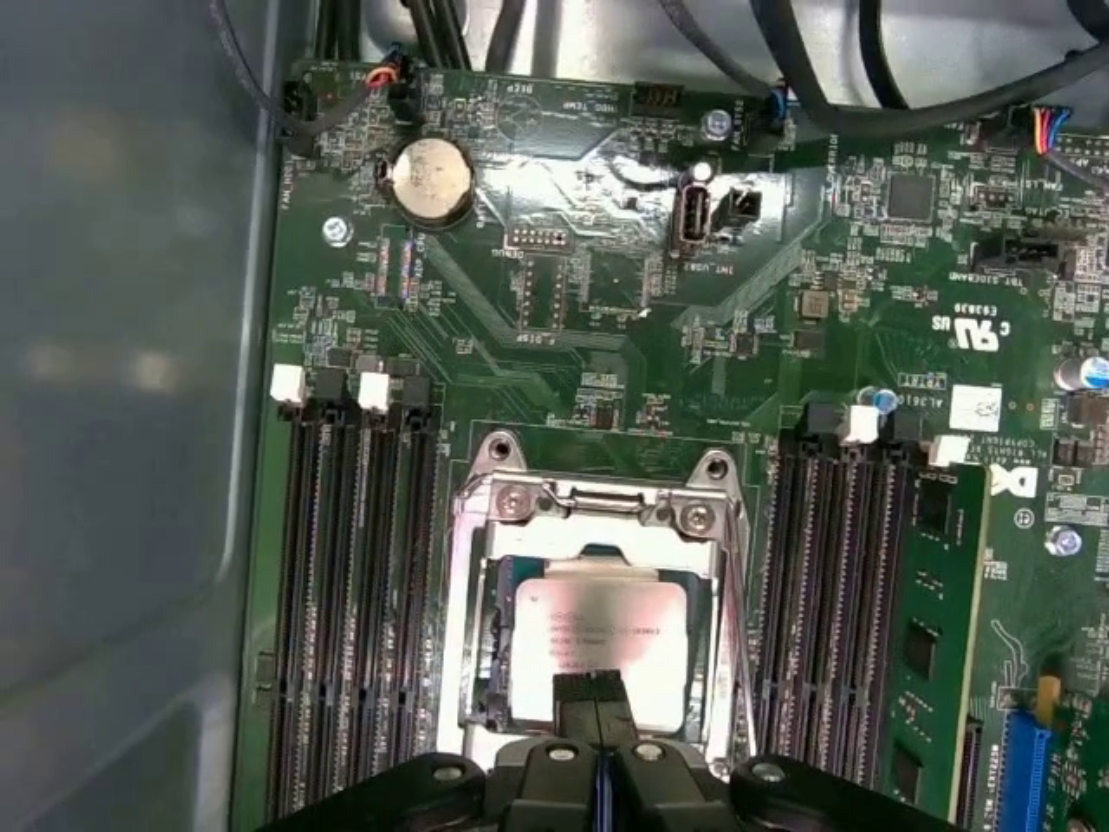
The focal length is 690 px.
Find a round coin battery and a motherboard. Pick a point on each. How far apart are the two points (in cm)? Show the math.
Round coin battery: at (430, 177), depth: about 17.0 cm
Motherboard: at (572, 347), depth: about 17.7 cm
Offset in the image plane: about 5.4 cm
Depth offset = 17.7 - 17.0 = 0.7 cm
Distance = sqrt(offset in the image plane^2 + depth offset^2) = sqrt(5.4^2 + 0.7^2) = 5.4 cm
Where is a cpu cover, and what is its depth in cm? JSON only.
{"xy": [600, 505], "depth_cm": 17.2}
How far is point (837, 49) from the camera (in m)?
0.19
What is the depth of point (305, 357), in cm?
17.7
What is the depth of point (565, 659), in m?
0.17
